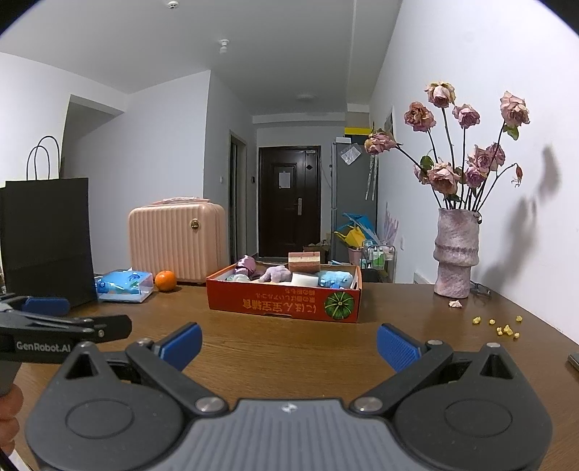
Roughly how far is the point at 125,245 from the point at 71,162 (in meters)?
1.90

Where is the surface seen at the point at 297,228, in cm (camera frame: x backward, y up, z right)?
(-513.5, 14.1, 15.7)

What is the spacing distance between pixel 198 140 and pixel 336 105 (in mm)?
2435

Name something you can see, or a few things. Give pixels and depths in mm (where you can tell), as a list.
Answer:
- light blue plush [335,278]: 583 mm
- purple plush [276,272]: 634 mm
- pink-and-brown layered sponge [304,261]: 593 mm
- red cardboard box [284,303]: 531 mm
- white sponge [304,279]

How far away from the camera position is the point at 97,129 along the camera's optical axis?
10.199 ft

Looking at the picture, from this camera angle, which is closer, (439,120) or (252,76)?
(439,120)

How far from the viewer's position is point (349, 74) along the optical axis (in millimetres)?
2799

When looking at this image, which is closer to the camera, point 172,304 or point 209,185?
point 172,304

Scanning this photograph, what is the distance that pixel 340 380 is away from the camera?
12.51 inches

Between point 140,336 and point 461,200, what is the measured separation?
2.631 ft

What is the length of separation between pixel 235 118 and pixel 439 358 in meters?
4.32

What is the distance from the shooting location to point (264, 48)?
243.2cm

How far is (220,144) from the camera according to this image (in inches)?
132.69

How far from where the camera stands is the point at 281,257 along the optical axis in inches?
207.06

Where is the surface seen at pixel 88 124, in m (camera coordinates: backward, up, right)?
(-3.123, 1.849, -3.145)

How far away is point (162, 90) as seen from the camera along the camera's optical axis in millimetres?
2923

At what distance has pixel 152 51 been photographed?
2.15m

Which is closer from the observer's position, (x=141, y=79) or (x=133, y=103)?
(x=141, y=79)
